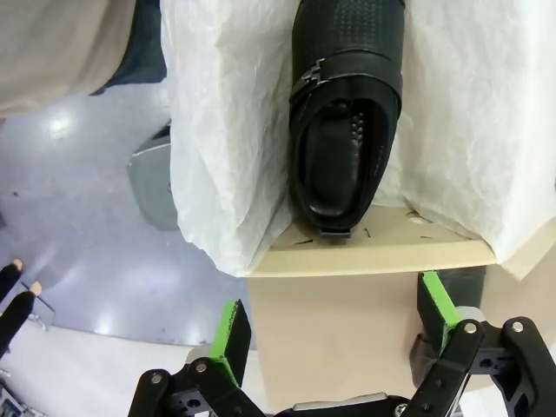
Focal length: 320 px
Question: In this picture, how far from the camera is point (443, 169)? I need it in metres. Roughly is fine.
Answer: 0.24 metres or so.

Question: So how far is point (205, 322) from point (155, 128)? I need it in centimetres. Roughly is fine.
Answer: It comes to 105 centimetres.

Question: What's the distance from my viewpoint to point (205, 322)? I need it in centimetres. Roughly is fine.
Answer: Looks like 164 centimetres.

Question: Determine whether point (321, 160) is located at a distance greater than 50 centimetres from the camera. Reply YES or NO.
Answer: NO

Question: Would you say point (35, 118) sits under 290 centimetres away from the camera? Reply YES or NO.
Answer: YES

